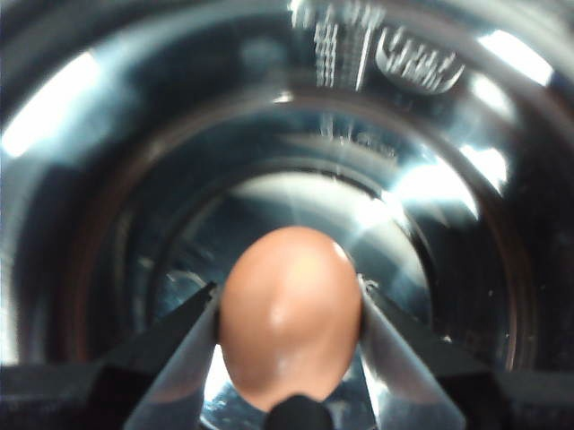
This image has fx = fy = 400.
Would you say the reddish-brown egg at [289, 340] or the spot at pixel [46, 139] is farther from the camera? The spot at pixel [46, 139]
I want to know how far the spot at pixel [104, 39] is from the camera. About 12.9 cm
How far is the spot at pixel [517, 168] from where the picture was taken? About 13.6 cm
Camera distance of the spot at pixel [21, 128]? About 12.2 cm
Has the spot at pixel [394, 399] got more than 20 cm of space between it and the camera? No
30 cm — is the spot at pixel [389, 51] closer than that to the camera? Yes
